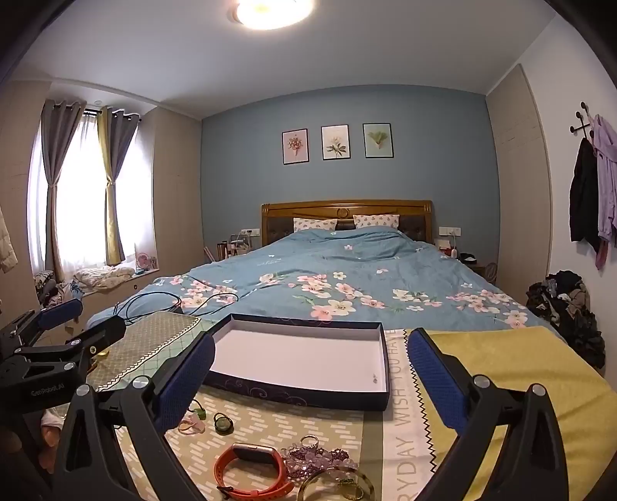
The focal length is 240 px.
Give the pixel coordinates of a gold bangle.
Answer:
(336, 486)

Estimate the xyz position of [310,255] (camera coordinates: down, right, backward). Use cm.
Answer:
(2.8, 1.3, -142.2)

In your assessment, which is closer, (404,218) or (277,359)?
(277,359)

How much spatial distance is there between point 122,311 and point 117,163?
209.3 centimetres

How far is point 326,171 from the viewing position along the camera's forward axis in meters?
2.42

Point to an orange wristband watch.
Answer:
[253,473]

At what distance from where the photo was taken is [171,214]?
240.8cm

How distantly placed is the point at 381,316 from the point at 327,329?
0.29 meters

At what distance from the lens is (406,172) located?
220.0 centimetres

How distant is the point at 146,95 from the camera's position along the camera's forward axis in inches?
66.53

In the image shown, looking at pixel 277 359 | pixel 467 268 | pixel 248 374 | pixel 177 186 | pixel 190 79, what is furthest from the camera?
pixel 177 186

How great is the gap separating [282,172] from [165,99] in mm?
1695

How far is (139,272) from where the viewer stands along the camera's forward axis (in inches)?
78.79

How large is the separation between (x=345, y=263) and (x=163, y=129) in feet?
8.36

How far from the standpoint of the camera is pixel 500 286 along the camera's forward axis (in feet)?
6.32

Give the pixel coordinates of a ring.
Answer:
[309,441]

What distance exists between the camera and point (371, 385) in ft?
0.89

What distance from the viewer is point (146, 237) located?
220.9 centimetres

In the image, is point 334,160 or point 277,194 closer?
point 334,160

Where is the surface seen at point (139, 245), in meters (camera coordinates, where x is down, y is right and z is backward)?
(-0.099, -1.961, -2.262)

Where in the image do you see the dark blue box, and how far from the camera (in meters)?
(305, 396), 0.237 meters
